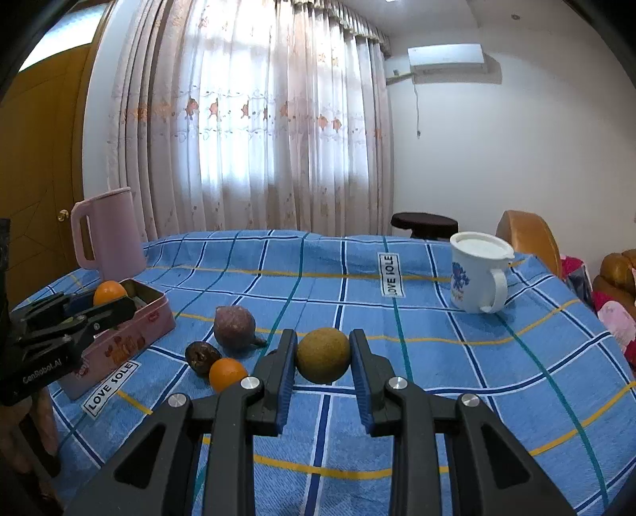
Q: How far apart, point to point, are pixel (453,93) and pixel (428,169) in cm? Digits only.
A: 90
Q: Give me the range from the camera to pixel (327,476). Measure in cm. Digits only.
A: 12
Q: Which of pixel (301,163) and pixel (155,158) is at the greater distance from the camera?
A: pixel (301,163)
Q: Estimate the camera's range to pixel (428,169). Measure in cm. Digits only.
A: 213
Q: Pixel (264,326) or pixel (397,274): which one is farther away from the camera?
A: pixel (397,274)
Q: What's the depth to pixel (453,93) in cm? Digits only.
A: 163
